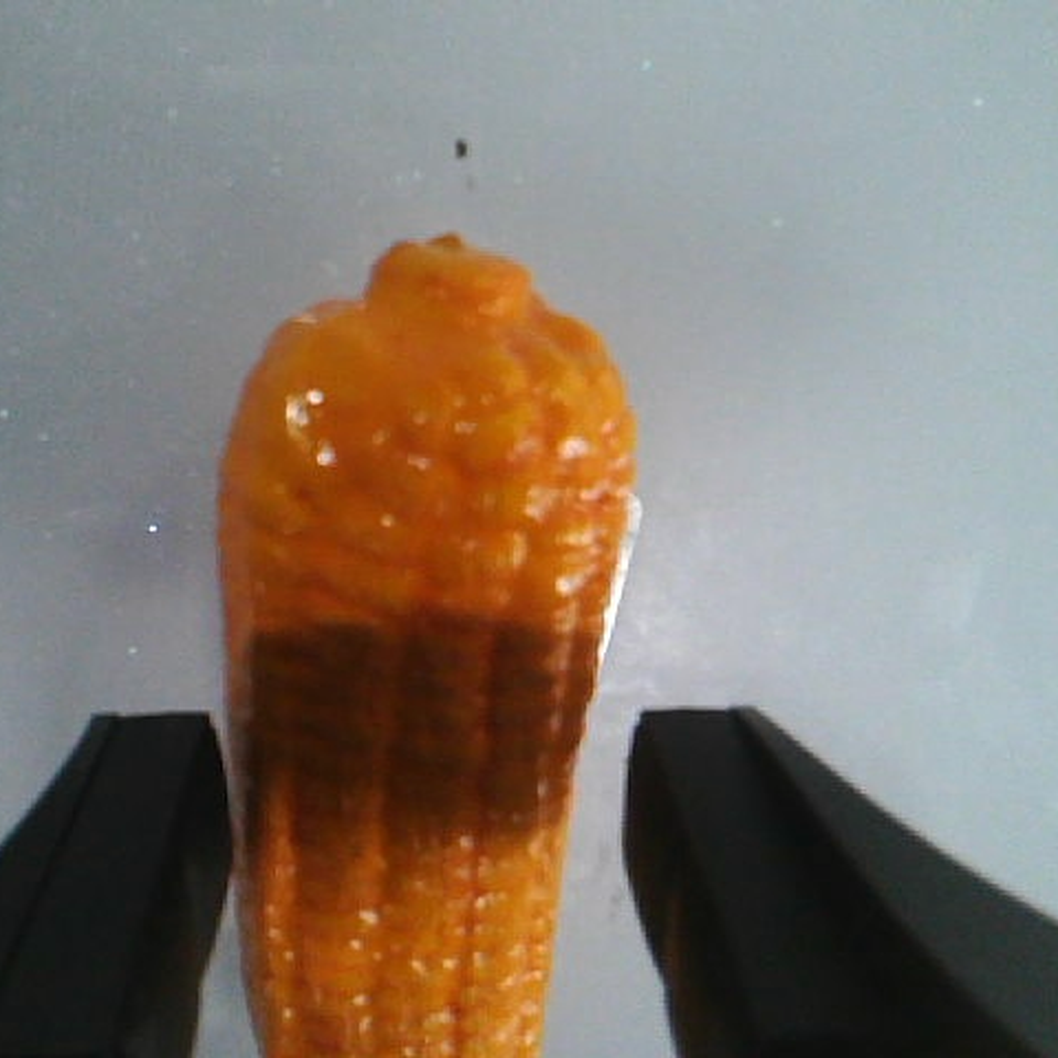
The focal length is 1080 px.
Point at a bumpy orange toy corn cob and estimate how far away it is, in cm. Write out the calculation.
Pixel: (430, 457)
Edges: (228, 646), (598, 646)
Size in the image = 598 - 228 = 370 px
True size: about 3.7 cm
Distance from the camera = focal length * true size / size in the image = 1080 * 3.7 / 370 = 10.8 cm
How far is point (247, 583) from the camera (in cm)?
10.5
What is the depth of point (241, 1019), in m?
0.173
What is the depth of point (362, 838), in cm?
11.1
